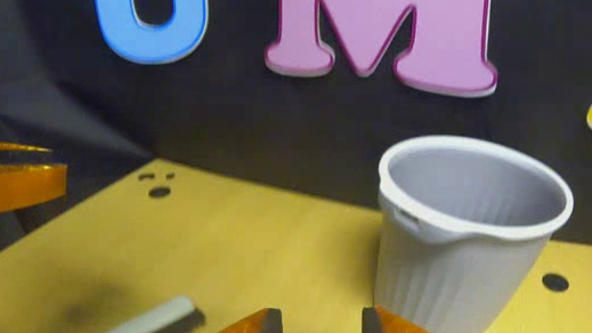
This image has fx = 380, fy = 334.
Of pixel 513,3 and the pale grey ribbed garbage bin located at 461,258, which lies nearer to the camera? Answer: The pale grey ribbed garbage bin located at 461,258
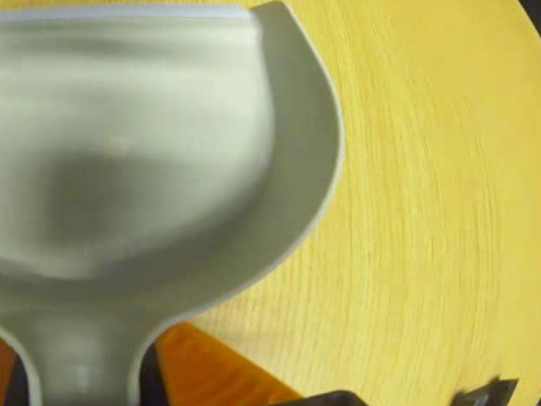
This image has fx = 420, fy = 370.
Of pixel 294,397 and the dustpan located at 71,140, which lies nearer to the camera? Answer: Pixel 294,397
